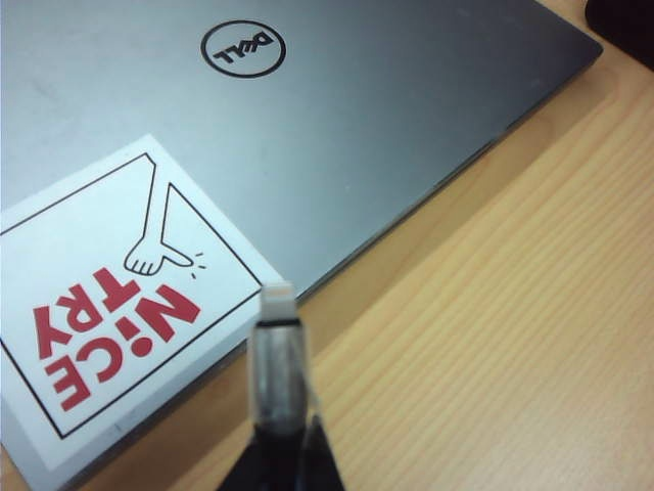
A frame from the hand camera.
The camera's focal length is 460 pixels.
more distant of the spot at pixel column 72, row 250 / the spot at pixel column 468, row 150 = The spot at pixel column 468, row 150
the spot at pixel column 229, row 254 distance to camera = 6.8 in
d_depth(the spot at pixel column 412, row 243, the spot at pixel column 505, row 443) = 1.4 in
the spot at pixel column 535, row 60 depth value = 9.7 in
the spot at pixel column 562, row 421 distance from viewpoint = 7.0 in
